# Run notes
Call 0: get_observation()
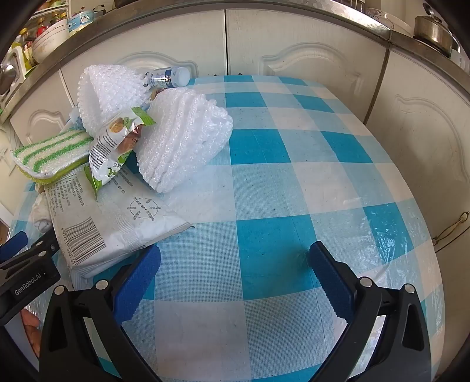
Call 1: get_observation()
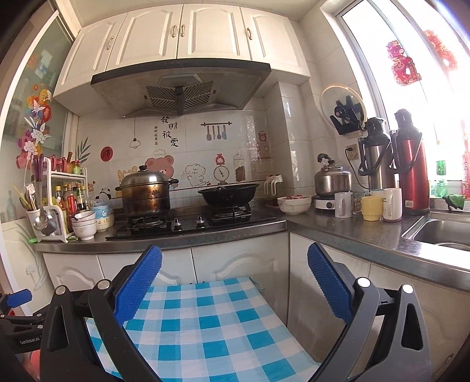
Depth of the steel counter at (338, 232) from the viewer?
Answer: 46.8 cm
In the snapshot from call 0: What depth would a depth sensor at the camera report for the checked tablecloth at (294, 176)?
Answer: 15.3 cm
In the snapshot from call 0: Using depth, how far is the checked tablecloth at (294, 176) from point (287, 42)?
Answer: 32.0 cm
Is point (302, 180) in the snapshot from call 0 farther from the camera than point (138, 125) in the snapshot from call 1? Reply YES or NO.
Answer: NO
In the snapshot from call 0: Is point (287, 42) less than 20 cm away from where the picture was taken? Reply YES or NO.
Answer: NO
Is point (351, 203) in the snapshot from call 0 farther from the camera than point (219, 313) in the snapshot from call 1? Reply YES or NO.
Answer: NO
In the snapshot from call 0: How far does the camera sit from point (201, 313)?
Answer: 9.0 cm
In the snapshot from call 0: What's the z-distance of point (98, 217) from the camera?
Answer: 9.3 cm
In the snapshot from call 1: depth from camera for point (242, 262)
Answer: 70.5 cm
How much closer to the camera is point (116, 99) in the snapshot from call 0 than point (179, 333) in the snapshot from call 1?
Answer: 23.6 cm
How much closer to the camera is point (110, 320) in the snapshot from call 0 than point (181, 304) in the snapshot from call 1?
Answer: 45.9 cm
